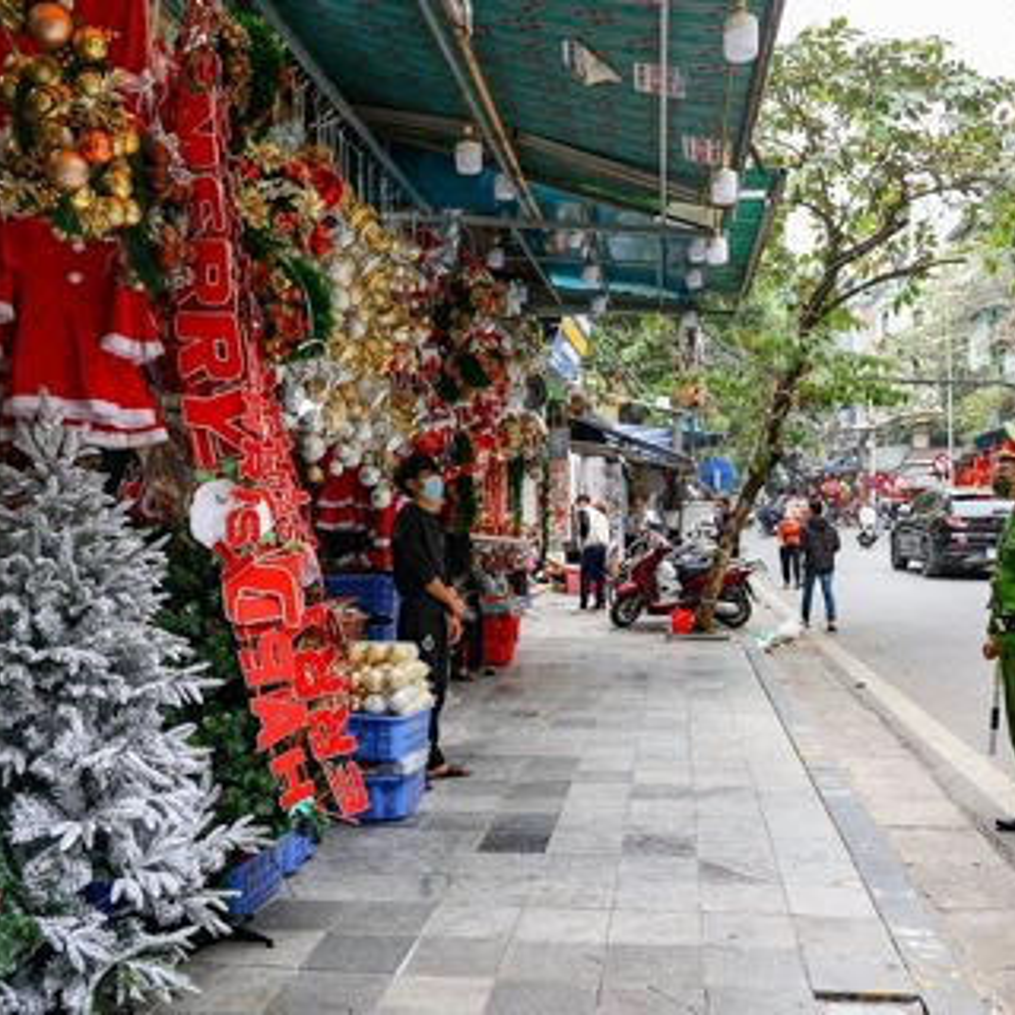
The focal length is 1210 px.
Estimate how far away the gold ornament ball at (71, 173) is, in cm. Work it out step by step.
Edges: (69, 148), (69, 193)
Physical span ≈ 13.2 cm
Span in pixels = 193 - 148 = 45 px
Depth = focal length · physical span / span in pixels = 1210 · 13.2 / 45 = 354.9 cm
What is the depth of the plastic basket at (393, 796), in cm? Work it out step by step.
Edges: (366, 787), (426, 787)
Physical span ≈ 30.8 cm
Span in pixels = 426 - 366 = 60 px
Depth = focal length · physical span / span in pixels = 1210 · 30.8 / 60 = 621.1 cm
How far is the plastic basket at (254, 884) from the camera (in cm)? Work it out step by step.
Edges: (279, 838), (231, 916)
Physical span ≈ 35.2 cm
Span in pixels = √((279 - 231)² + (916 - 838)²) = 92 px
Depth = focal length · physical span / span in pixels = 1210 · 35.2 / 92 = 463.0 cm
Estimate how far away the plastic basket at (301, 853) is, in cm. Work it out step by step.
Edges: (291, 831), (290, 875)
Physical span ≈ 19.6 cm
Span in pixels = √((291 - 290)² + (875 - 831)²) = 44 px
Depth = focal length · physical span / span in pixels = 1210 · 19.6 / 44 = 539.0 cm
